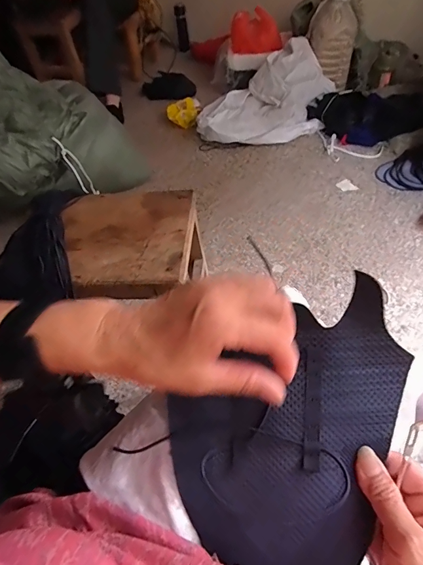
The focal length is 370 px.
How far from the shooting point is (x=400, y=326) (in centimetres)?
94.0

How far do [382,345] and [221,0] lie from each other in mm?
2357

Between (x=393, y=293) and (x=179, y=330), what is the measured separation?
3.027 feet

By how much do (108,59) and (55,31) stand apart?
0.295 metres

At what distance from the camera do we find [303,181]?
1.316 m

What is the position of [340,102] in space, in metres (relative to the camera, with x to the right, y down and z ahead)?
(0.507, -0.708, 1.461)

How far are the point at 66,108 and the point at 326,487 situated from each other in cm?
112.8

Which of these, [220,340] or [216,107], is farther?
[216,107]

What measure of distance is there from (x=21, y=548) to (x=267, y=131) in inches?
58.49

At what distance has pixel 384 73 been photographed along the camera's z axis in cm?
157.0

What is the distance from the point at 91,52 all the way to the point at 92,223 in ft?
4.134

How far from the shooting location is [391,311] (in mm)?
965

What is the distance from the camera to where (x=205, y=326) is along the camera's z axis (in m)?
0.228

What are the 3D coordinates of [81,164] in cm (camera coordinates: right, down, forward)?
(-40.6, -36.9, 116.0)

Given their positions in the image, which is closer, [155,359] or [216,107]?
[155,359]

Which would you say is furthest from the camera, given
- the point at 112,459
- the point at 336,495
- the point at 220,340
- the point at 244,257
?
the point at 244,257

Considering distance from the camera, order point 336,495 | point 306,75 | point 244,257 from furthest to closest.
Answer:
point 306,75 > point 244,257 > point 336,495

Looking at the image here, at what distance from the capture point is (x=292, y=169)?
1369mm

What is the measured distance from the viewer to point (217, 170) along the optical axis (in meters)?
1.417

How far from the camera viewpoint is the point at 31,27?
1410 mm

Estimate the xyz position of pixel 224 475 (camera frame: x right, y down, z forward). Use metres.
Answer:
(0.010, 0.150, 0.289)

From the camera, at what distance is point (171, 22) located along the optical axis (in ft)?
6.511

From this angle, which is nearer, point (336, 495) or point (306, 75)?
point (336, 495)
